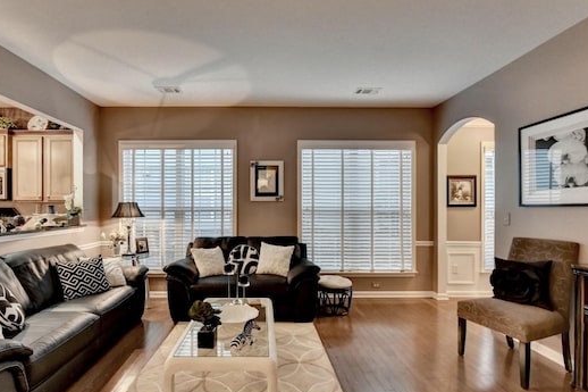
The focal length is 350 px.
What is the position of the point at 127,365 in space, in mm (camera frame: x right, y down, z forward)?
(-1449, 1472, 3001)

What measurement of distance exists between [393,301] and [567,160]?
2.93 m

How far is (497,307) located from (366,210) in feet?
8.42

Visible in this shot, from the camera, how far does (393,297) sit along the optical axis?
17.6 ft

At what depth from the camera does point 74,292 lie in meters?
3.45

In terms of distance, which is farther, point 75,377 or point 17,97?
point 17,97

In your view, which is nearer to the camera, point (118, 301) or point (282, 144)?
point (118, 301)

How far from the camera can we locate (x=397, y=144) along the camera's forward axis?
17.9 feet

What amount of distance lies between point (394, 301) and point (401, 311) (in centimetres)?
52

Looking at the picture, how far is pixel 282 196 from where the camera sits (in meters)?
5.37

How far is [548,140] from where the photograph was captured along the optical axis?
3.32 metres

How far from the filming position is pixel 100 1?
2.59m

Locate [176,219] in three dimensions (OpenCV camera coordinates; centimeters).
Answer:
(-179, 36, 532)

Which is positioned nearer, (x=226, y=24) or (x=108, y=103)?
(x=226, y=24)

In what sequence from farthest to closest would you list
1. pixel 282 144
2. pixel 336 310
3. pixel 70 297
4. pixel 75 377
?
pixel 282 144
pixel 336 310
pixel 70 297
pixel 75 377

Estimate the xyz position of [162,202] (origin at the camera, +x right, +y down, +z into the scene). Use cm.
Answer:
(-199, 11, 532)

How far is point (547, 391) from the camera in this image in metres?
2.69

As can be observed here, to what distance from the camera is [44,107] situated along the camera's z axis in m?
3.97

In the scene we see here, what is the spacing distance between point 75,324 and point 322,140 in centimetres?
392

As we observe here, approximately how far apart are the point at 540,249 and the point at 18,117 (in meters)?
6.85

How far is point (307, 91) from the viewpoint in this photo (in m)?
4.68

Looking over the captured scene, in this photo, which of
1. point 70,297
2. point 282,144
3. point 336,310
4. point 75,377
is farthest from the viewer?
point 282,144

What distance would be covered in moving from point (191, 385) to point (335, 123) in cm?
406
